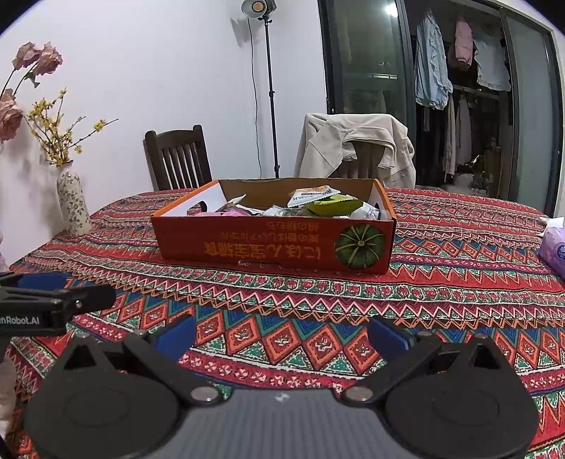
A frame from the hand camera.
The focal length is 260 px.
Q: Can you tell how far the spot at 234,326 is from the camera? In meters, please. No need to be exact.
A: 0.24m
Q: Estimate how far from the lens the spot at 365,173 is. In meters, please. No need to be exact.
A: 1.16m
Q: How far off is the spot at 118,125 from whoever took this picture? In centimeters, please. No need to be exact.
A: 71cm
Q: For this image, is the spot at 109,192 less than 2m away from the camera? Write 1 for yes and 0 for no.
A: 1
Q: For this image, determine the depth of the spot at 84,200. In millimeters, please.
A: 515mm
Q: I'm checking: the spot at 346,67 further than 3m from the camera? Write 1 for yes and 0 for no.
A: 0
